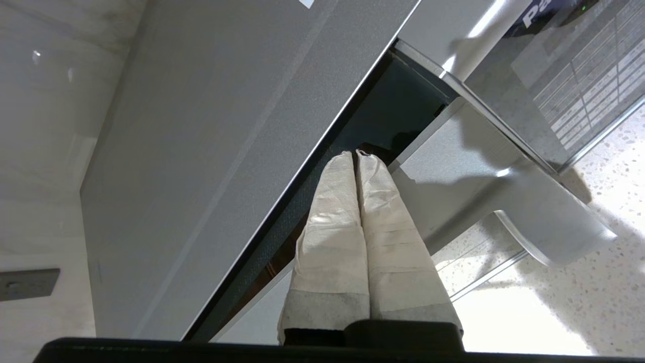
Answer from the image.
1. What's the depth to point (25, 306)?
about 65.1 cm
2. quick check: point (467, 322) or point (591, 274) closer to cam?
point (591, 274)
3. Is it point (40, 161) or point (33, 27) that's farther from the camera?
point (40, 161)
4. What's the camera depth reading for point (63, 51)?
about 37.3 cm
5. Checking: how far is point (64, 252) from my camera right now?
about 59.7 cm
